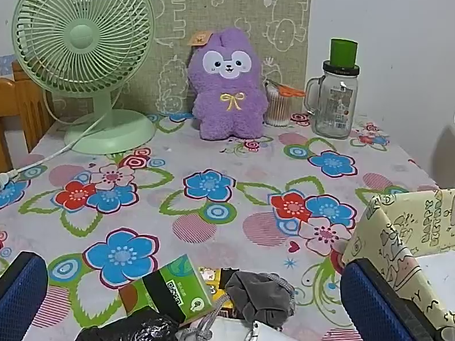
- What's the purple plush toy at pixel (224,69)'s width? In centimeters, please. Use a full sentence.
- Edge to edge, the purple plush toy at pixel (224,69) spans 12.6 cm.
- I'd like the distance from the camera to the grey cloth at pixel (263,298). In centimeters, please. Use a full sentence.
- The camera sees the grey cloth at pixel (263,298) at a depth of 26.8 cm.
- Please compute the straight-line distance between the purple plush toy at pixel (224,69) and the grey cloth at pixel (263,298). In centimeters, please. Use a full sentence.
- The estimated distance from the grey cloth at pixel (263,298) to the purple plush toy at pixel (224,69) is 45.5 cm.
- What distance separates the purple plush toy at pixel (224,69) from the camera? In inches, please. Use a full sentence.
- The purple plush toy at pixel (224,69) has a depth from the camera of 24.9 in.
